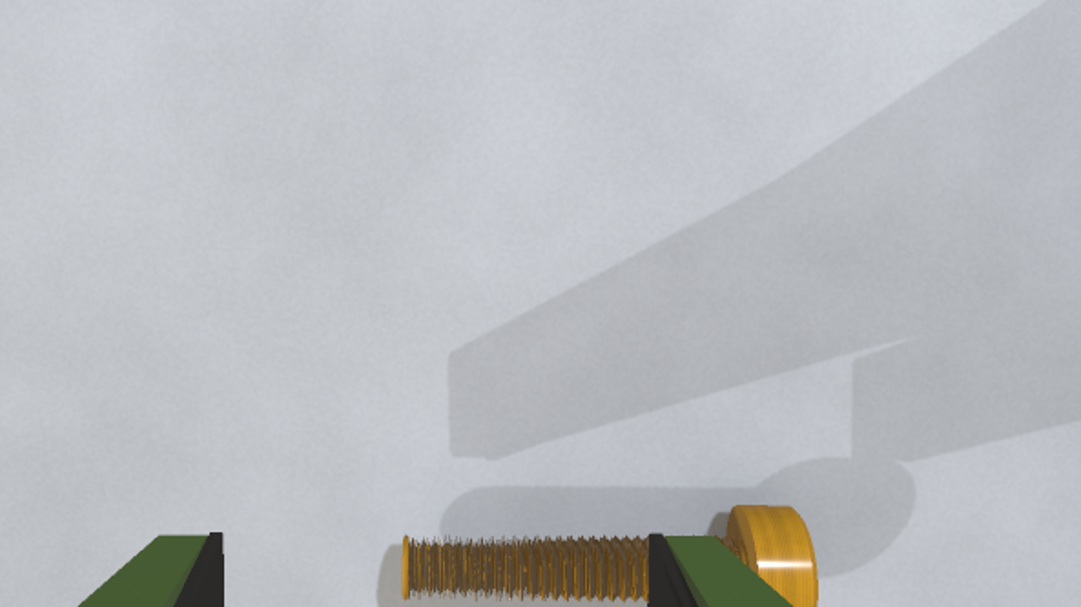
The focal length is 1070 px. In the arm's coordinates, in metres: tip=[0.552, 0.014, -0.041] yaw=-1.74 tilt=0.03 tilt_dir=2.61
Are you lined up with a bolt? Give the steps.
Bolt: at (611, 562)
Spot straight below the gripper: (437, 492)
Gap right in the image ≈ 0.026 m
Gap up in the image ≈ -0.006 m
Image right, in the arm's axes = (cos(yaw), sin(yaw)) = (cos(-1.74), sin(-1.74)) = (-0.168, -0.986)
Image up, in the arm's axes = (-sin(yaw), cos(yaw)) = (0.986, -0.168)
Move = gap right · image right + gap up · image up = 0.026 · (-0.168, -0.986) + (-0.006) · (0.986, -0.168) = (-0.010, -0.025) m
Goal = tip + move = (0.552, 0.014) + (-0.010, -0.025) = (0.542, -0.011) m
Length of the move = √((-0.010)² + (-0.025)²) = 0.027 m
Lined up (within 0.02 m)? 0.027 ≥ 0.02, so no
